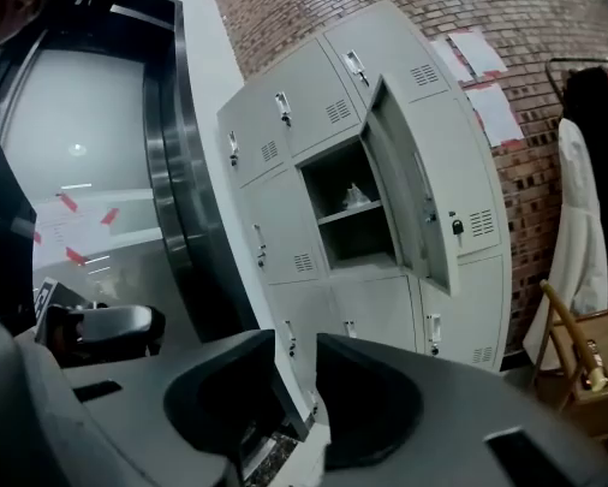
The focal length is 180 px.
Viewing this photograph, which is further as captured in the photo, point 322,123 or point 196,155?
point 196,155

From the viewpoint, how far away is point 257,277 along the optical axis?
2.729 feet

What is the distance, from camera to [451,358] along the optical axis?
48.0 centimetres

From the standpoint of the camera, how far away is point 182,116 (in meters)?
0.63

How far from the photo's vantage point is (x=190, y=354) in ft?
0.20

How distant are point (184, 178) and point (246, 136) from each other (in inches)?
13.04

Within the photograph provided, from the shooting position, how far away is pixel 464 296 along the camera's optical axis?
441 mm

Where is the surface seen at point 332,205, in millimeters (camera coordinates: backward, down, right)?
(-943, -204, 150)

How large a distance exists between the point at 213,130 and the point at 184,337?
101.7 cm

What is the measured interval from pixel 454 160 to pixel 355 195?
34.5 cm

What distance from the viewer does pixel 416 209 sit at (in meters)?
0.36

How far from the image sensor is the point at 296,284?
2.397 feet

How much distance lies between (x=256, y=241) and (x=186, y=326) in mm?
515

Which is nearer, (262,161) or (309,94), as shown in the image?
(309,94)

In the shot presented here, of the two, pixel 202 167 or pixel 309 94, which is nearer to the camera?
pixel 309 94

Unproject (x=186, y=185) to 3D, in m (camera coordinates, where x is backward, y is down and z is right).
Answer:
(-0.687, -0.253, -0.509)

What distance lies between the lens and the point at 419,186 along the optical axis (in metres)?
0.31
